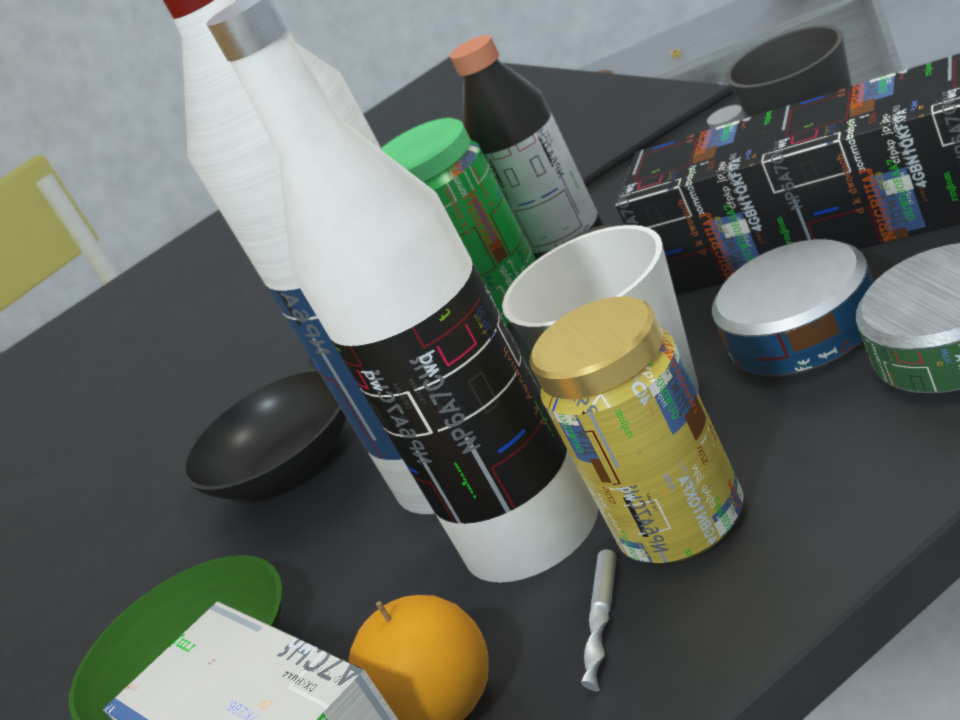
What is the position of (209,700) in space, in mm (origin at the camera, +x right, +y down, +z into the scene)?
(-114, 144, 590)

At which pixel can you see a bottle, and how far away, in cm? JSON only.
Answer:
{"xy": [411, 318], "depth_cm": 62.1}

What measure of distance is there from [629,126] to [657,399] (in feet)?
1.81

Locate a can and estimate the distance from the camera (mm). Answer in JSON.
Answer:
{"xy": [793, 308], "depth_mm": 718}

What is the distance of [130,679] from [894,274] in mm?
458

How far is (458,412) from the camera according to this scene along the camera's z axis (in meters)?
0.65

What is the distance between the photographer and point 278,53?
1.928ft

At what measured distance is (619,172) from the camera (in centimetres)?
105.2

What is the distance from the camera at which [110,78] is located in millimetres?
3767

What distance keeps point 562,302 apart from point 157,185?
3.32 metres

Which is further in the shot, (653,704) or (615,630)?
(615,630)

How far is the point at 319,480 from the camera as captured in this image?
0.87 meters

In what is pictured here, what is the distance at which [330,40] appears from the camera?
368.6 cm

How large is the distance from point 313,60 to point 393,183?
11.2cm

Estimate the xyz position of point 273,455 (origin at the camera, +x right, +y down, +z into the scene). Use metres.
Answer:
(-0.135, 0.062, 0.914)

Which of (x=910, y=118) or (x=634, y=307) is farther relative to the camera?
(x=910, y=118)

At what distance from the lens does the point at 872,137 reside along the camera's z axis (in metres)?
0.76

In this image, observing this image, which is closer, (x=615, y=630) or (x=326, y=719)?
(x=326, y=719)

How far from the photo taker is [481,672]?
0.61 meters
